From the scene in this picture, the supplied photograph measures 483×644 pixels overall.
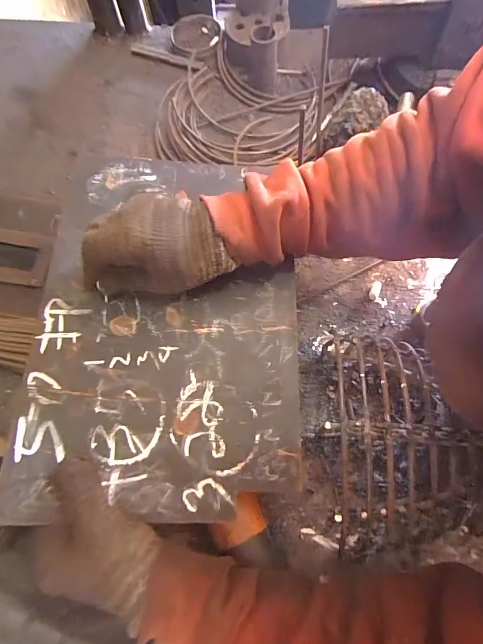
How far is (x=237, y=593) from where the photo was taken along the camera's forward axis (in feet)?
0.86

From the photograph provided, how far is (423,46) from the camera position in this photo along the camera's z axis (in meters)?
0.52

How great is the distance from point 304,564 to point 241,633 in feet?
0.45

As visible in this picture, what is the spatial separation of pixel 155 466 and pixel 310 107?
1.924 feet

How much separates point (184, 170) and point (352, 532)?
1.491 feet

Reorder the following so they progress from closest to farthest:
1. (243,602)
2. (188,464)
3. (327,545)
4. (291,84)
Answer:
(243,602) < (188,464) < (327,545) < (291,84)

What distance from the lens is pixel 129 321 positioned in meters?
0.36

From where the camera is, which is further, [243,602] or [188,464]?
[188,464]

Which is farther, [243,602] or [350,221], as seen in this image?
[350,221]

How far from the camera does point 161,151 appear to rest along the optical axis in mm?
575

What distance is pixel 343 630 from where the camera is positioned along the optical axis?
0.781 feet

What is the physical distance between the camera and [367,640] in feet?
0.76

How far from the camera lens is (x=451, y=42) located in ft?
1.65

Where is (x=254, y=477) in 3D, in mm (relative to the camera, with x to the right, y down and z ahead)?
(12, 141, 308)

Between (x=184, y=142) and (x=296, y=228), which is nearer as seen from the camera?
(x=296, y=228)

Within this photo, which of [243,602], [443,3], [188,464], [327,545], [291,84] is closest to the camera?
[243,602]

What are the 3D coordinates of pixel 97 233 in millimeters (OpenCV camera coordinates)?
(-126, -76, 314)

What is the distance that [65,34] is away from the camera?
0.66 metres

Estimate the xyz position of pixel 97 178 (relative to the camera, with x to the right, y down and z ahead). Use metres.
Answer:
(-0.165, -0.164, 0.417)

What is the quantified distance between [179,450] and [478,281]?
287 millimetres

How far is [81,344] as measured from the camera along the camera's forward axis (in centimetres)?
34.2

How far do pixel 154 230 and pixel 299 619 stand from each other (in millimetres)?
327

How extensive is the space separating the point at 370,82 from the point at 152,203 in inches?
18.73
